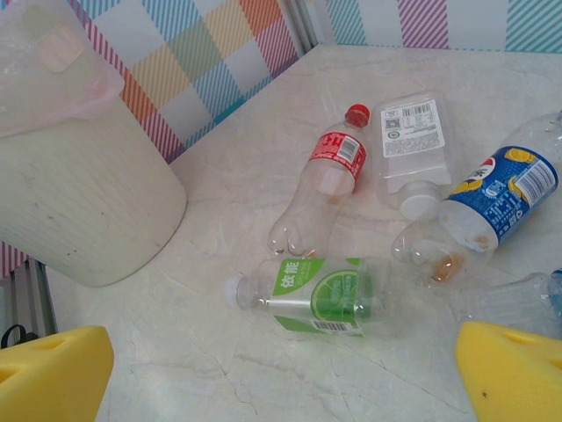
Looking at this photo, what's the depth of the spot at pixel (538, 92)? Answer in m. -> 0.404 meters
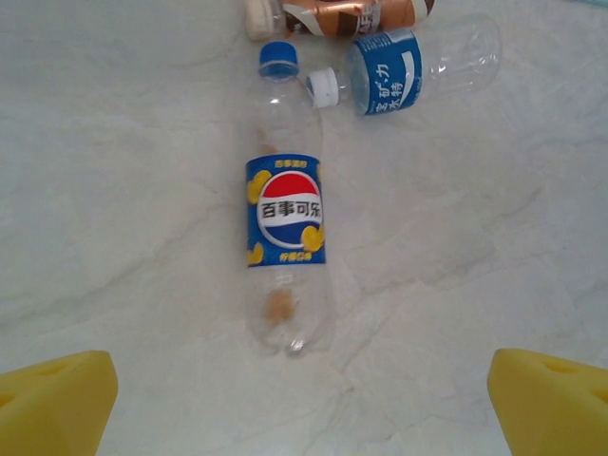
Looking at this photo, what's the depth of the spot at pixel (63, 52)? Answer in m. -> 0.278 meters
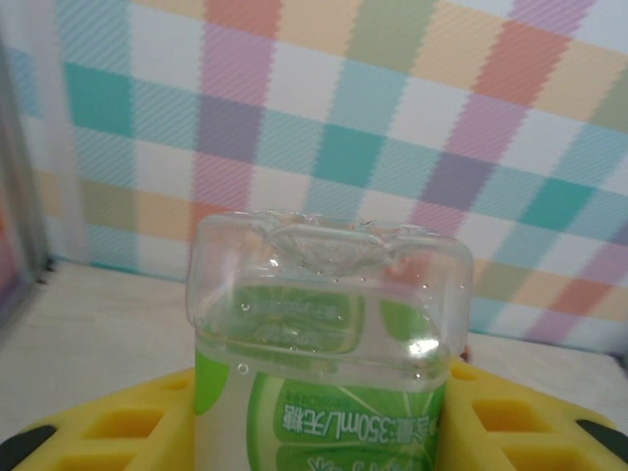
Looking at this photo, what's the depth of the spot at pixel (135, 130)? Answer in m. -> 0.542 meters
